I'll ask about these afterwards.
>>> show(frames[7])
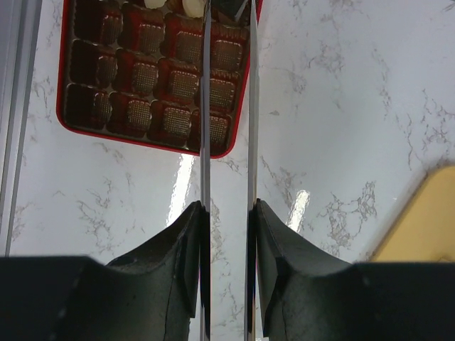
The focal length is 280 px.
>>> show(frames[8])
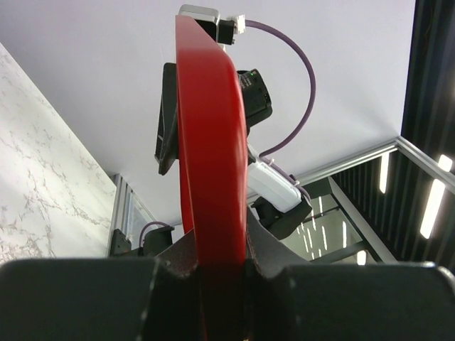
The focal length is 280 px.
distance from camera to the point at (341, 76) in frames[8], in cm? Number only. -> 78.2
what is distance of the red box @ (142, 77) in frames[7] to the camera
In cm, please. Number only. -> 29.9
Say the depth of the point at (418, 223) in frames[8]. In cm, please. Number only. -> 288.6
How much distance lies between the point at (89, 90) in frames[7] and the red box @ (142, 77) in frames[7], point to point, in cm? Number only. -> 6.2
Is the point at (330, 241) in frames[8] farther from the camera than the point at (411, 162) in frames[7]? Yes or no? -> Yes
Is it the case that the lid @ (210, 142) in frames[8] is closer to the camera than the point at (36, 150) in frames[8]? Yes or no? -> Yes
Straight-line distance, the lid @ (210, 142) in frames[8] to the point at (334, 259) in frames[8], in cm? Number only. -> 435.9
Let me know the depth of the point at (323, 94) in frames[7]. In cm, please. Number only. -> 32.8
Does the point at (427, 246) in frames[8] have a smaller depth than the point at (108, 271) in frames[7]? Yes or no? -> No
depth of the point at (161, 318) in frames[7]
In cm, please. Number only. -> 6.3
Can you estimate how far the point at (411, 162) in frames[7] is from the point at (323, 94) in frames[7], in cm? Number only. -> 14.0
